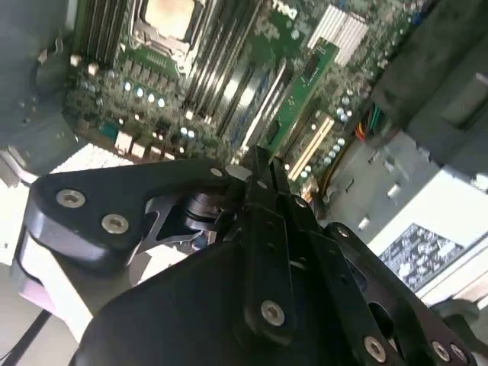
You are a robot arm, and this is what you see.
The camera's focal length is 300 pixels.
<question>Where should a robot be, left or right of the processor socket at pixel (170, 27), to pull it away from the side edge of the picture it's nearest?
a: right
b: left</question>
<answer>a: right</answer>
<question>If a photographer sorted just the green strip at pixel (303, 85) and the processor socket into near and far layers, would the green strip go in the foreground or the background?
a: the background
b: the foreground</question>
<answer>b: the foreground</answer>
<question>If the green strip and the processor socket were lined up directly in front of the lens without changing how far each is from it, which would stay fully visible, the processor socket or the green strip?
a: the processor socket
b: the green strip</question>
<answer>b: the green strip</answer>
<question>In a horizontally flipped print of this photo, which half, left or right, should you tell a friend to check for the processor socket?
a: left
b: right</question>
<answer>b: right</answer>
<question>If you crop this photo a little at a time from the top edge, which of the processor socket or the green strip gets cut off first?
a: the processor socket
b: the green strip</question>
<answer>a: the processor socket</answer>
